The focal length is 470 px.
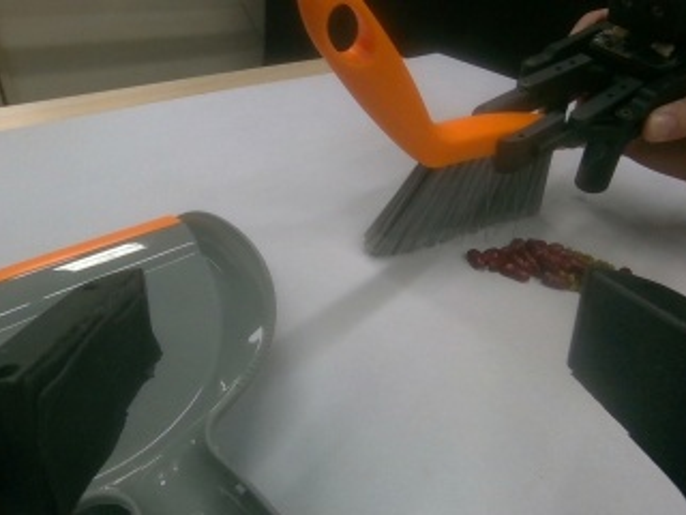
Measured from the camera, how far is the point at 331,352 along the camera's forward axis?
8.24 inches

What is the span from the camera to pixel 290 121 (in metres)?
0.412

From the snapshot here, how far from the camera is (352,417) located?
18.5 centimetres

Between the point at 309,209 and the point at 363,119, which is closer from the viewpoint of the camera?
the point at 309,209

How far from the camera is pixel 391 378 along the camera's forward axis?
203 mm

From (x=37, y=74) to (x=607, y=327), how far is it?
156.8 centimetres

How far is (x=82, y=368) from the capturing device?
0.064 m

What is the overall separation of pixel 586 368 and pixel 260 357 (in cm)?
13.7

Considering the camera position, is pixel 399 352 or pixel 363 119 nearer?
pixel 399 352

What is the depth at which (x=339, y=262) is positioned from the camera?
0.262 meters

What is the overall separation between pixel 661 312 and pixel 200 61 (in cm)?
174.1

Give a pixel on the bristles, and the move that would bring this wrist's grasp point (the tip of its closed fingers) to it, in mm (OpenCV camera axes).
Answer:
(459, 202), offset (66, -40, 168)

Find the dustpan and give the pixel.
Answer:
(191, 314)

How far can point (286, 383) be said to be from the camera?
19.3 centimetres

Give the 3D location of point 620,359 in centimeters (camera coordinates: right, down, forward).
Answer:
(4.6, 1.7, 8.1)

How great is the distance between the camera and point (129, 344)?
0.076 meters

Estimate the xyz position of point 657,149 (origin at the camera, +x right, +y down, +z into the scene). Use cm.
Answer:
(19.9, -6.9, 30.6)

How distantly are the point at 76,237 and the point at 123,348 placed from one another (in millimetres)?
205
